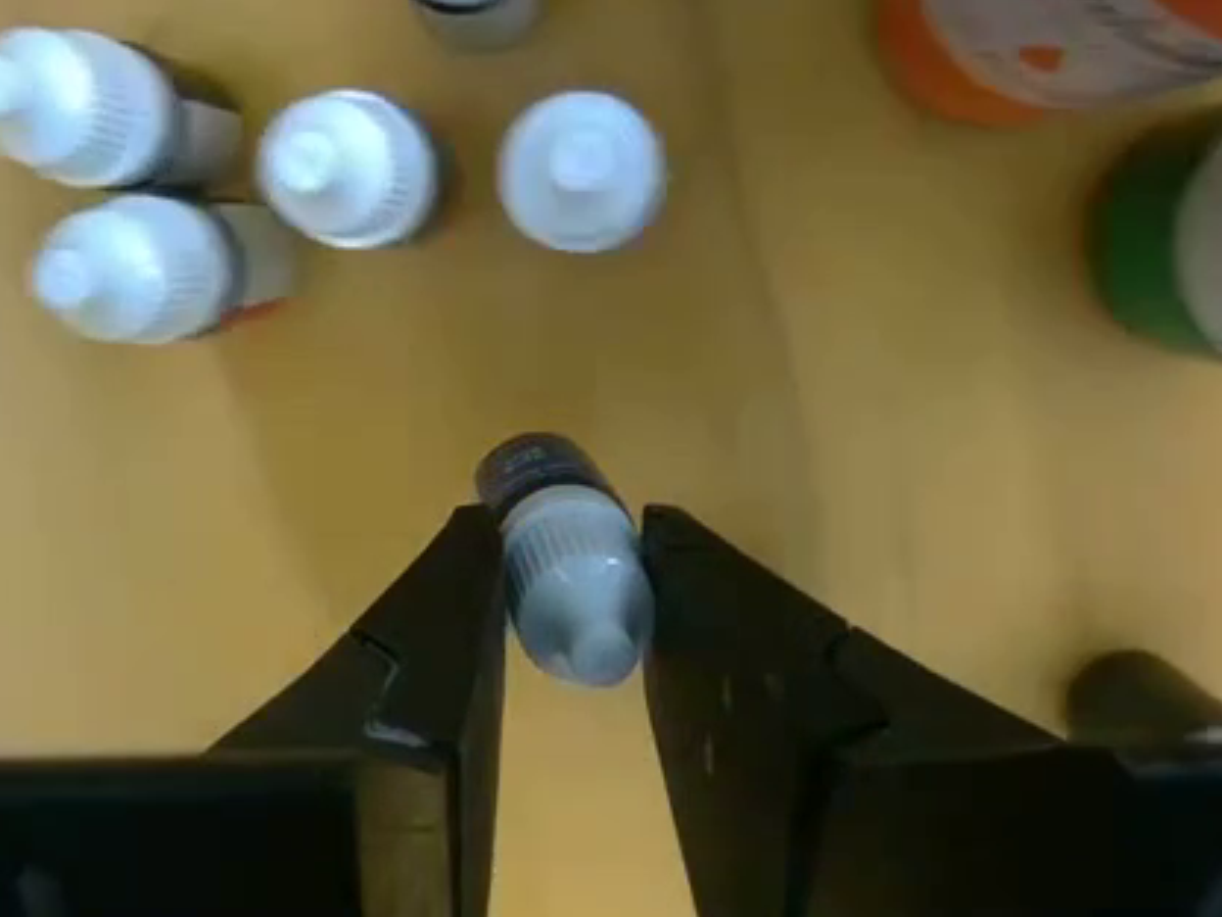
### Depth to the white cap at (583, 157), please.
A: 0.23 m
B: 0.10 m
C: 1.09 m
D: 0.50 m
B

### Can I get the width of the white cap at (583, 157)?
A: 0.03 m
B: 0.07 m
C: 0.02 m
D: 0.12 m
C

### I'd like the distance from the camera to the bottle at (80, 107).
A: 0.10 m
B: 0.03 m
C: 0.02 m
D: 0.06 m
A

